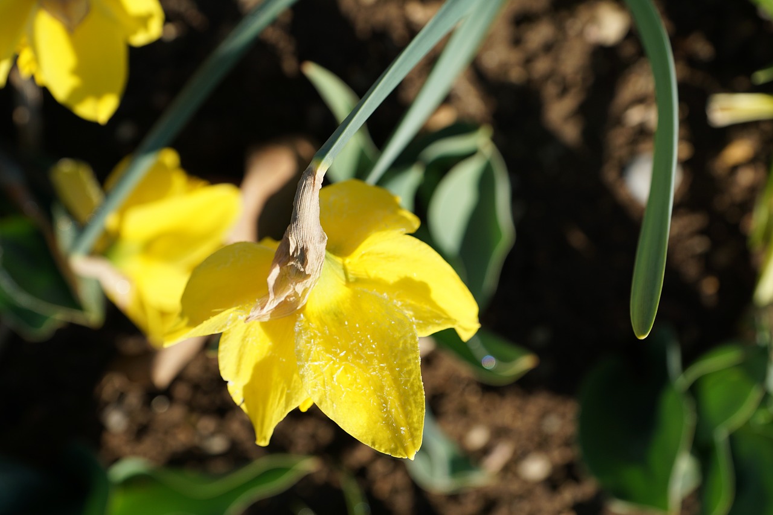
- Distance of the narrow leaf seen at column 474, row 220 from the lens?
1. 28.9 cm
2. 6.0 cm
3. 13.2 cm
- 1. 28.9 cm
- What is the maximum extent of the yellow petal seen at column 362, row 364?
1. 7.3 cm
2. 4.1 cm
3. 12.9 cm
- 2. 4.1 cm
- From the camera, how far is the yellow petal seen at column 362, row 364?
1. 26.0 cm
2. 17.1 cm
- 2. 17.1 cm
